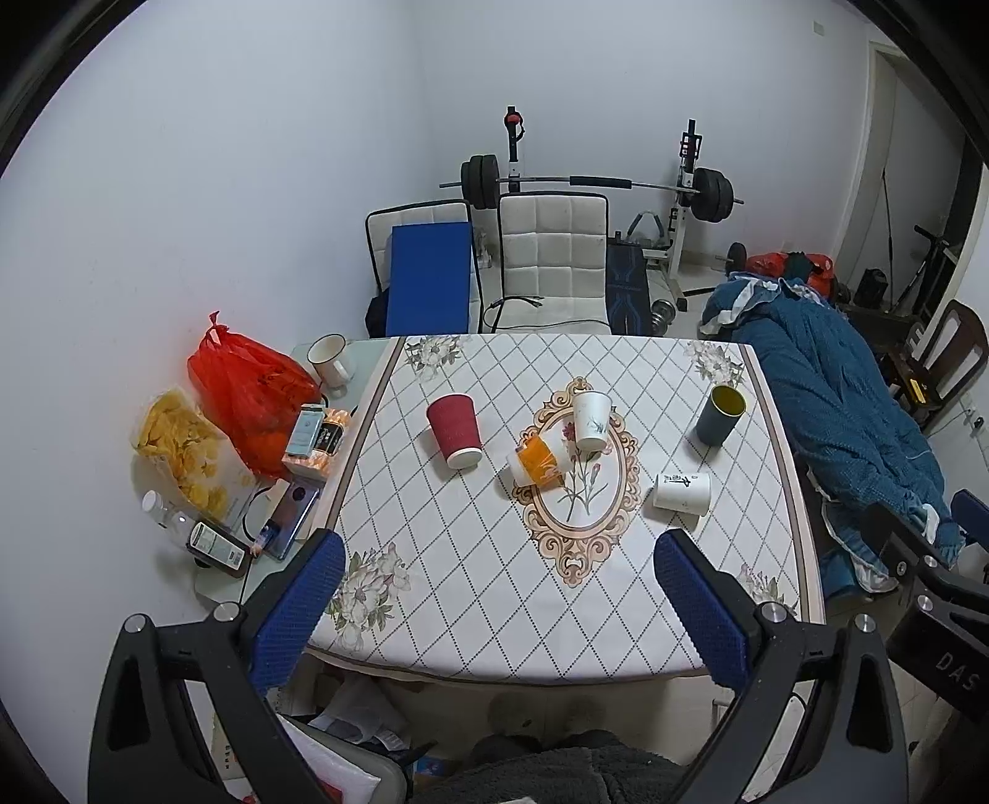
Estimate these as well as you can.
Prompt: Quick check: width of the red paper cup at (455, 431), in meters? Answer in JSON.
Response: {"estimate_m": 0.075}

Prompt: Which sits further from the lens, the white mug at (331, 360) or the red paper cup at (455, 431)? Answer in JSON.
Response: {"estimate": "white mug"}

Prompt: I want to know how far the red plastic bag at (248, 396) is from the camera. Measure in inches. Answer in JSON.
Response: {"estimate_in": 23.5}

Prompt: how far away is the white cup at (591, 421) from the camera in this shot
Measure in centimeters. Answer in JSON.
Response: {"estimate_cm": 61.8}

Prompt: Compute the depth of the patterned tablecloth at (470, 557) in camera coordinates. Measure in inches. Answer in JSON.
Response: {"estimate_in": 21.8}

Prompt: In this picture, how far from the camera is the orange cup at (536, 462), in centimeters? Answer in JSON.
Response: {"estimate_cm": 57.2}

